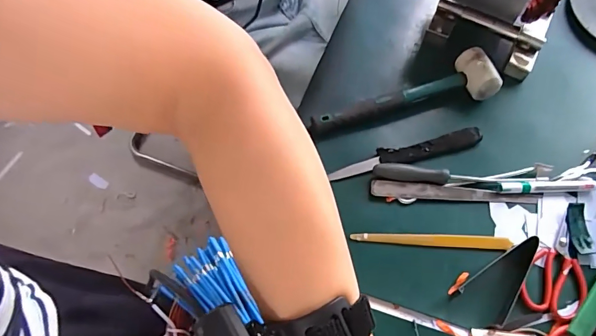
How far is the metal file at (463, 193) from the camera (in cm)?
56.1
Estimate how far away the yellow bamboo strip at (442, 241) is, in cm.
53.1
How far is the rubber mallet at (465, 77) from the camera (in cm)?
59.9
